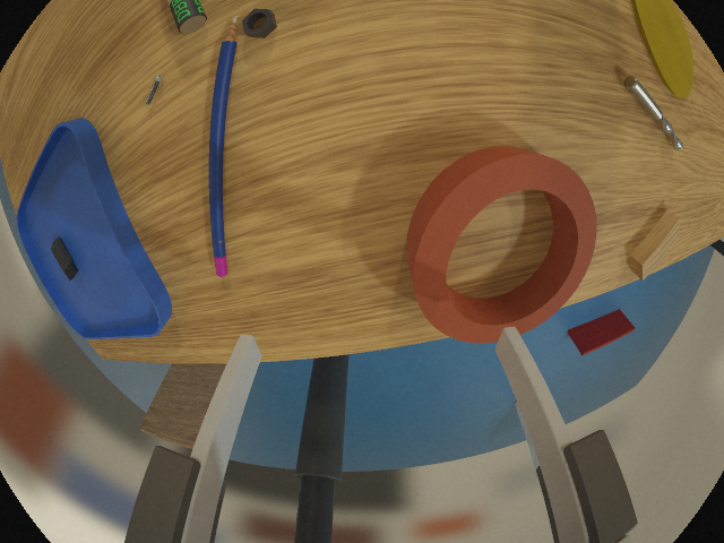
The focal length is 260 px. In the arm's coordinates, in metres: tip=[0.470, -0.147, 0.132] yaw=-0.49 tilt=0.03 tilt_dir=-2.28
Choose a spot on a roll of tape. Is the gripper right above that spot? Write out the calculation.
Roll of tape: at (462, 204)
Where the gripper would land: (376, 281)
Gap right in the image ≈ 0.032 m
Gap up in the image ≈ 0.052 m
Image right, in the arm's axes = (cos(yaw), sin(yaw)) = (cos(-0.49), sin(-0.49)) = (0.882, -0.471)
Image up, in the arm's axes = (-sin(yaw), cos(yaw)) = (0.471, 0.882)
Move = gap right × image right + gap up × image up = 0.032 × (0.882, -0.471) + 0.052 × (0.471, 0.882) = (0.053, 0.031) m
Target = tip + move = (0.470, -0.147) + (0.053, 0.031) = (0.523, -0.116) m
Distance to move = √(0.053² + 0.031²) = 0.061 m
Lined up (within 0.02 m)? 0.061 ≥ 0.02, so no
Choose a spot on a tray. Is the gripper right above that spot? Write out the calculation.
Tray: at (93, 244)
Where the gripper would land: (376, 281)
Gap right in the image ≈ -0.222 m
Gap up in the image ≈ 0.040 m
Image right, in the arm's axes = (cos(yaw), sin(yaw)) = (cos(-0.49), sin(-0.49)) = (0.882, -0.471)
Image up, in the arm's axes = (-sin(yaw), cos(yaw)) = (0.471, 0.882)
Move = gap right × image right + gap up × image up = -0.222 × (0.882, -0.471) + 0.040 × (0.471, 0.882) = (-0.177, 0.140) m
Target = tip + move = (0.470, -0.147) + (-0.177, 0.140) = (0.293, -0.007) m
Distance to move = √((-0.177)² + 0.140²) = 0.226 m
Lined up (within 0.02 m)? 0.226 ≥ 0.02, so no
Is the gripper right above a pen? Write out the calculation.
Pen: at (218, 146)
Where the gripper would land: (376, 281)
Gap right in the image ≈ -0.070 m
Gap up in the image ≈ 0.080 m
Image right, in the arm's axes = (cos(yaw), sin(yaw)) = (cos(-0.49), sin(-0.49)) = (0.882, -0.471)
Image up, in the arm's axes = (-sin(yaw), cos(yaw)) = (0.471, 0.882)
Move = gap right × image right + gap up × image up = -0.070 × (0.882, -0.471) + 0.080 × (0.471, 0.882) = (-0.024, 0.104) m
Target = tip + move = (0.470, -0.147) + (-0.024, 0.104) = (0.446, -0.043) m
Distance to move = √((-0.024)² + 0.104²) = 0.107 m
Lined up (within 0.02 m)? 0.107 ≥ 0.02, so no
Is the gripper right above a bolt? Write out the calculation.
Bolt: at (154, 88)
Where the gripper would land: (376, 281)
Gap right in the image ≈ -0.109 m
Gap up in the image ≈ 0.122 m
Image right, in the arm's axes = (cos(yaw), sin(yaw)) = (cos(-0.49), sin(-0.49)) = (0.882, -0.471)
Image up, in the arm's axes = (-sin(yaw), cos(yaw)) = (0.471, 0.882)
Move = gap right × image right + gap up × image up = -0.109 × (0.882, -0.471) + 0.122 × (0.471, 0.882) = (-0.039, 0.159) m
Target = tip + move = (0.470, -0.147) + (-0.039, 0.159) = (0.431, 0.012) m
Distance to move = √((-0.039)² + 0.159²) = 0.164 m
Lined up (within 0.02 m)? 0.164 ≥ 0.02, so no
